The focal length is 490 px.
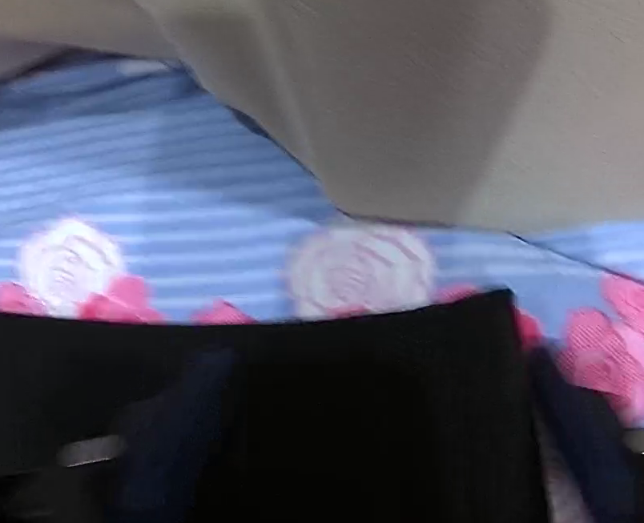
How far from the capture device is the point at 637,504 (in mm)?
54

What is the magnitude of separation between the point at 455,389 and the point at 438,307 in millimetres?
19

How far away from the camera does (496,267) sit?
11.5 cm

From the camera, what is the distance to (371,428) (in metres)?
0.10

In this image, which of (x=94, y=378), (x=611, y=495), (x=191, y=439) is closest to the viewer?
(x=611, y=495)

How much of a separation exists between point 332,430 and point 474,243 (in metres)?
0.06

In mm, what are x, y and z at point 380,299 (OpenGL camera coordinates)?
(14, -9, -116)

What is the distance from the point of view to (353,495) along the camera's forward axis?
0.09 metres

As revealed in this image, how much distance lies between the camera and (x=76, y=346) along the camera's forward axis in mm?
113

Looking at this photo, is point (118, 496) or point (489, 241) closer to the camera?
point (118, 496)

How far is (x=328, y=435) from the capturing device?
98 millimetres

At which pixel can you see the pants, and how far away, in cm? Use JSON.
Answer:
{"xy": [348, 445], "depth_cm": 9.6}

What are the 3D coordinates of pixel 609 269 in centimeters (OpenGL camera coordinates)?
(7.3, -0.3, -11.1)

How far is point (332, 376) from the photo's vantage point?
103 millimetres

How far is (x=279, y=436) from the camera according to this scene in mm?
99

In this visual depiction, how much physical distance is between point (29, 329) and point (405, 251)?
0.10 metres

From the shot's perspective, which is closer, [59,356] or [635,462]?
[635,462]

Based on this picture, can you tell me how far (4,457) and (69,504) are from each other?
67 mm
